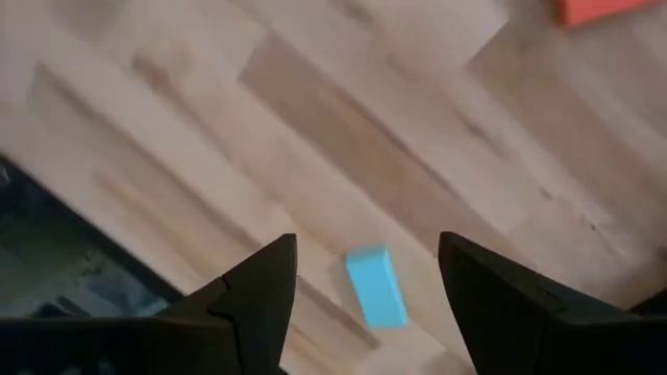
Prompt: gripper-frame offset to the light blue bar?
Response: 0.017 m right, 0.101 m down and 0.113 m forward.

